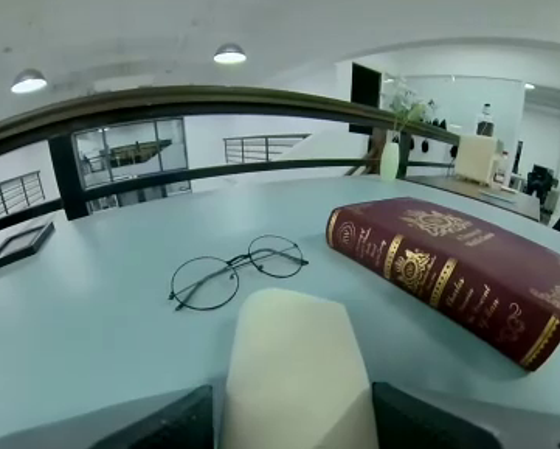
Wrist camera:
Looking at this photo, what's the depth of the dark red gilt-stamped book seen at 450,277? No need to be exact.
14 cm

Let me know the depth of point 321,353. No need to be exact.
8 cm

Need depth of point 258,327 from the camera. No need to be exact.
9 cm

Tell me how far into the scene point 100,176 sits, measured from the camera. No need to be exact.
540 cm

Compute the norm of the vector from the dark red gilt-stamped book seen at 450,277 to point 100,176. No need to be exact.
725 cm

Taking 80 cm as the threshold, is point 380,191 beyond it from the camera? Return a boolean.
false

